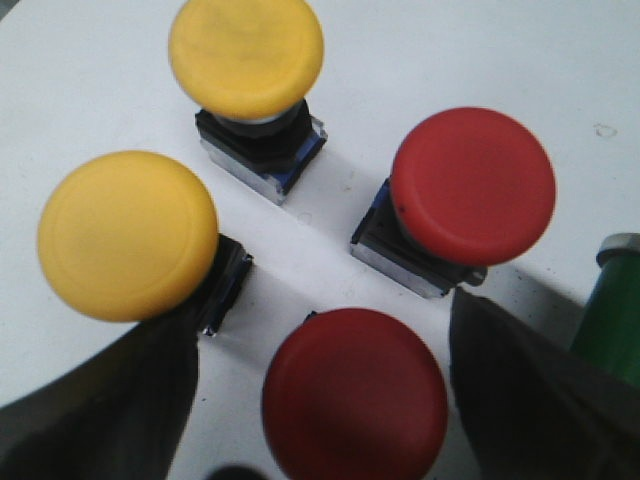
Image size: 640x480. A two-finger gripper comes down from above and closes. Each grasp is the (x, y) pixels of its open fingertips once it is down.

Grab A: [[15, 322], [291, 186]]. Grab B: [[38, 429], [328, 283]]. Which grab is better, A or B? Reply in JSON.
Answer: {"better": "A", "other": "slips"}

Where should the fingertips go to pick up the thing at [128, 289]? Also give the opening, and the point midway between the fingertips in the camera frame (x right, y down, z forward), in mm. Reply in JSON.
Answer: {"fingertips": [[85, 352], [231, 168]], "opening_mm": 62, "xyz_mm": [-44, 10, 135]}

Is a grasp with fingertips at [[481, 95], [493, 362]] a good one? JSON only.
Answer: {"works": true}

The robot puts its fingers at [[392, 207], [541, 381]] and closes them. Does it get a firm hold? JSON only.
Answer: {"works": false, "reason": "finger_hits_object"}

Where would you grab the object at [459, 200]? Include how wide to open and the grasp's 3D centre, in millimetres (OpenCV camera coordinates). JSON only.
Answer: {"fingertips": [[367, 141], [517, 294]], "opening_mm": 61, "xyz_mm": [34, -1, 142]}

